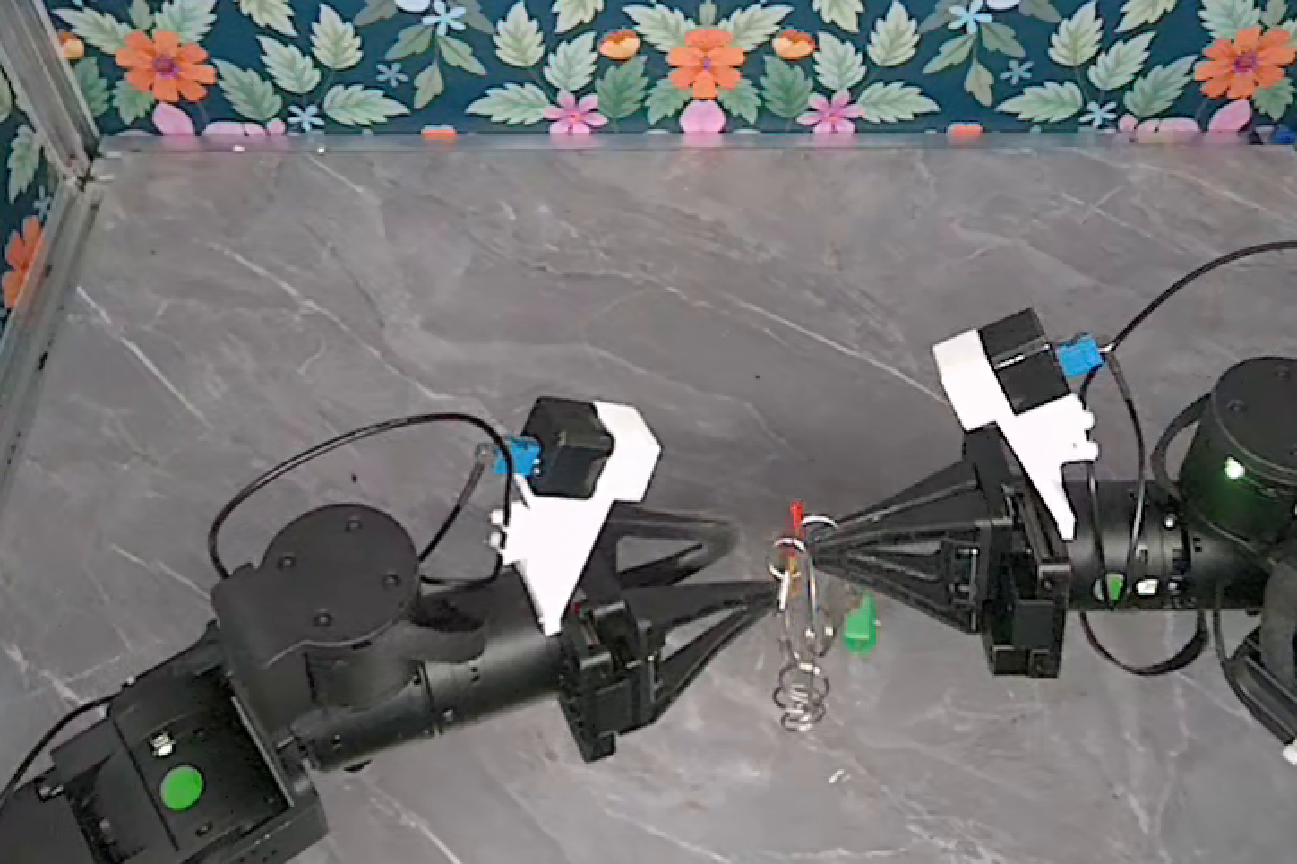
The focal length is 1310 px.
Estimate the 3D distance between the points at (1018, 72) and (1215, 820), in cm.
64.8
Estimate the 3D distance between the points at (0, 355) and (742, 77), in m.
0.704
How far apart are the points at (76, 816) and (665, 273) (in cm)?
71.9
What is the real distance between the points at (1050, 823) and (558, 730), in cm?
32.9
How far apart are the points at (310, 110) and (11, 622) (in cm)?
52.5
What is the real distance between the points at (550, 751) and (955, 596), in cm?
40.4
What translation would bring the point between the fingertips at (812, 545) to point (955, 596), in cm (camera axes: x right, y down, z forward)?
6.1, 1.9, -1.4
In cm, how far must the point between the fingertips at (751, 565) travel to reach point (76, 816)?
28.9
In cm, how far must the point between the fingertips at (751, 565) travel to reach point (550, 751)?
35.9
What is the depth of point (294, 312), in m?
1.114
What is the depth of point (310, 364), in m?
1.082
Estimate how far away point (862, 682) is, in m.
0.908
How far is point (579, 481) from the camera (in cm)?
51.7
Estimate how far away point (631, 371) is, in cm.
107.1
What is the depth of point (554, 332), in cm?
110.3
